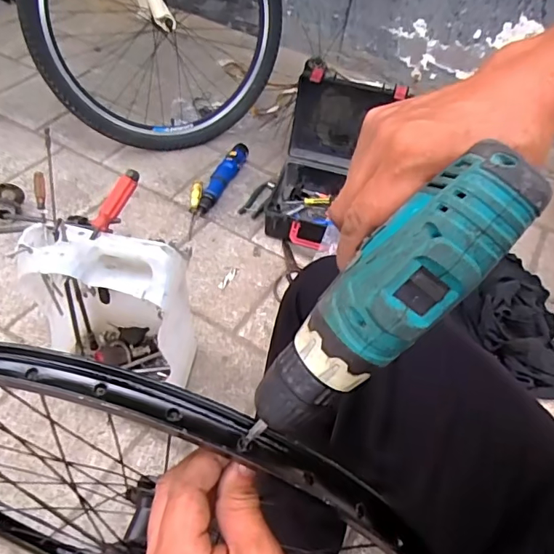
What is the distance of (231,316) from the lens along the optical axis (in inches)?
40.68

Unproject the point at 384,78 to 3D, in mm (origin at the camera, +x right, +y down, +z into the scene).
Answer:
(352, -653, 1602)

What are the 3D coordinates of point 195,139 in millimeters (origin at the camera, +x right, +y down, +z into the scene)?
(-224, -378, 1346)

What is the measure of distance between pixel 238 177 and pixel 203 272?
0.323m

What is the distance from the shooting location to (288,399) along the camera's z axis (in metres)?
0.267

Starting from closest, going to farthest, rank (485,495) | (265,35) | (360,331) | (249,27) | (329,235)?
(360,331), (485,495), (329,235), (265,35), (249,27)

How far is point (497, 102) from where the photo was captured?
264mm

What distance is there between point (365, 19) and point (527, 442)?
1.408 m

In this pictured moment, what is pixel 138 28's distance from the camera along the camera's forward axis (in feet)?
3.910

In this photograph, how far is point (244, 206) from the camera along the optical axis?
4.029ft

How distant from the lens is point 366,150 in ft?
0.933

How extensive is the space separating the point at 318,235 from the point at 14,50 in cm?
120.5

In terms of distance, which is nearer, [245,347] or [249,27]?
[245,347]

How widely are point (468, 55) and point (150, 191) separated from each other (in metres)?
1.027

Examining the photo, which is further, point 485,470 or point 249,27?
point 249,27

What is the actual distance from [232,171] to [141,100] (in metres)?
0.444

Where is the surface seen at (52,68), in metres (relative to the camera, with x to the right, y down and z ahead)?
(-0.509, -0.472, 1.107)

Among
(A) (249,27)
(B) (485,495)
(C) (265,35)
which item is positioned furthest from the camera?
(A) (249,27)

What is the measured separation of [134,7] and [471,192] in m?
1.163

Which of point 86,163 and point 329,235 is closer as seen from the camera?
point 329,235

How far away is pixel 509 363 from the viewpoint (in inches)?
37.90

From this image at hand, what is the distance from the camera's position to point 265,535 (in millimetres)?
284

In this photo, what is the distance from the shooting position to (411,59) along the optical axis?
1.536m
